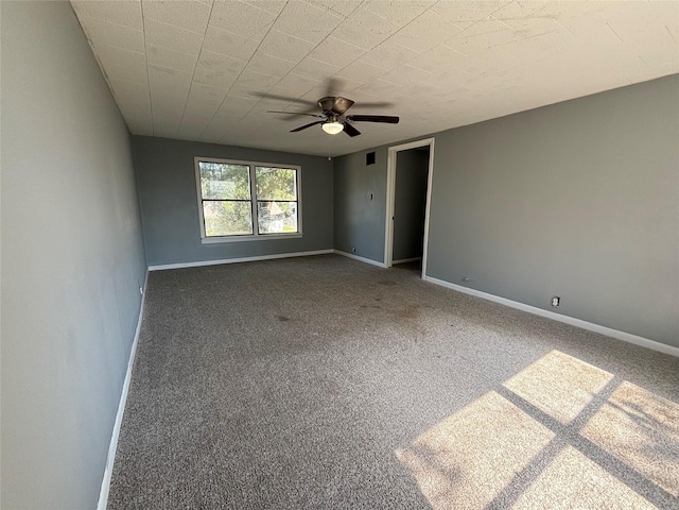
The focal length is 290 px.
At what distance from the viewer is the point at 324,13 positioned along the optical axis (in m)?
1.65

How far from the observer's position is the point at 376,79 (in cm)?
250

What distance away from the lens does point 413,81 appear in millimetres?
2545

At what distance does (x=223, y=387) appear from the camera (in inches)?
80.2

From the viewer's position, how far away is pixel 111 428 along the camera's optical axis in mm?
1530

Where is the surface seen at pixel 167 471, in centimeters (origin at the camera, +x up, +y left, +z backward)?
(-106, 84, -139)

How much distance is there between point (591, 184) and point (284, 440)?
3.56 m

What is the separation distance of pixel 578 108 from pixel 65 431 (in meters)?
4.35

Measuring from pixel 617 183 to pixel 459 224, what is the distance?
1.74 metres

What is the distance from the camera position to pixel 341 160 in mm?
6586

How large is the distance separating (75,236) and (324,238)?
19.1ft

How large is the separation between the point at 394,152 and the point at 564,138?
2723mm

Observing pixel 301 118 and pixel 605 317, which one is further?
pixel 301 118

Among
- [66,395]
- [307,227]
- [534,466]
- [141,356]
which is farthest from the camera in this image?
[307,227]

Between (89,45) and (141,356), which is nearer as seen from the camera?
(89,45)

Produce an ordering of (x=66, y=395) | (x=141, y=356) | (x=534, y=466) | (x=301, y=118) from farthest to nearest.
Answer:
(x=301, y=118)
(x=141, y=356)
(x=534, y=466)
(x=66, y=395)

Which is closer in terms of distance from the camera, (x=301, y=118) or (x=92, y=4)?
(x=92, y=4)

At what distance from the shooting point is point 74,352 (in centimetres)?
113

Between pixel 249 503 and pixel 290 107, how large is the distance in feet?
11.3

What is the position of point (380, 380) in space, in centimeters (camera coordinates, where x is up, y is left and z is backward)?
(-94, -31, -214)

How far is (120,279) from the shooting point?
2289 mm

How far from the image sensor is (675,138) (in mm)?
2365

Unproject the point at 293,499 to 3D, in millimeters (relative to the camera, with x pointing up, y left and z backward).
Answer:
(-1091, 206, -1272)
